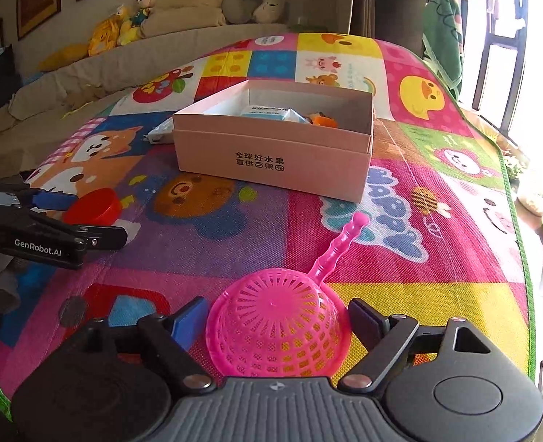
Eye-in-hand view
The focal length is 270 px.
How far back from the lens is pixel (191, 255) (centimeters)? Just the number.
19.9
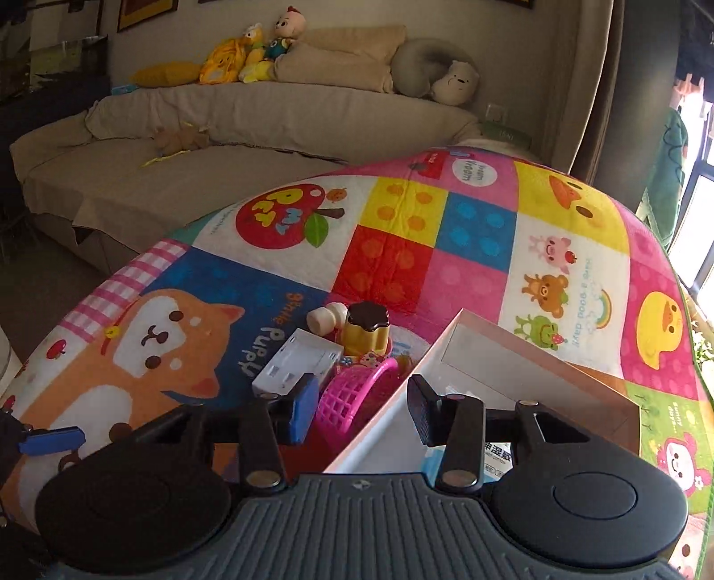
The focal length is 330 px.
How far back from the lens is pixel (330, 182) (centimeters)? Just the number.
45.2
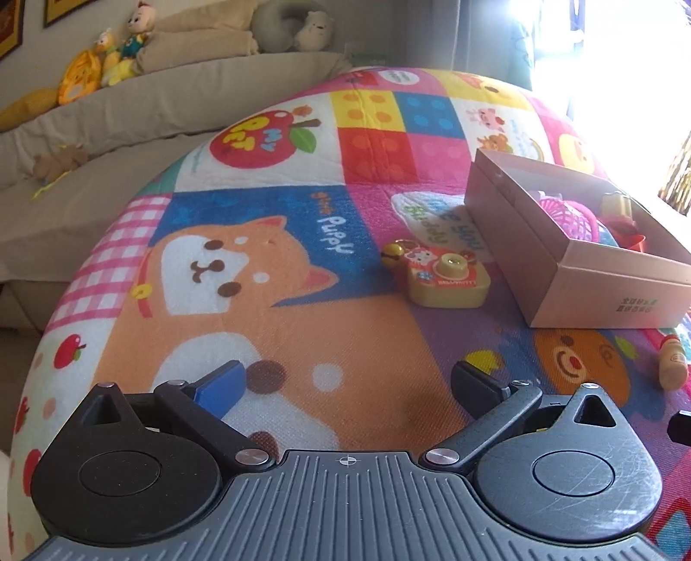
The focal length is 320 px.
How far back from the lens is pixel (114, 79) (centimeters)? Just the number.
80.7
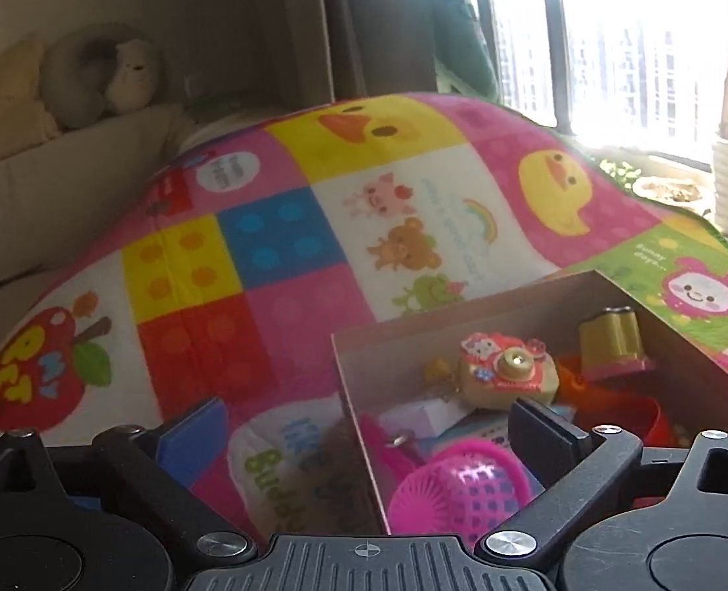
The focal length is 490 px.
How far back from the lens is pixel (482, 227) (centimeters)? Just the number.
50.4
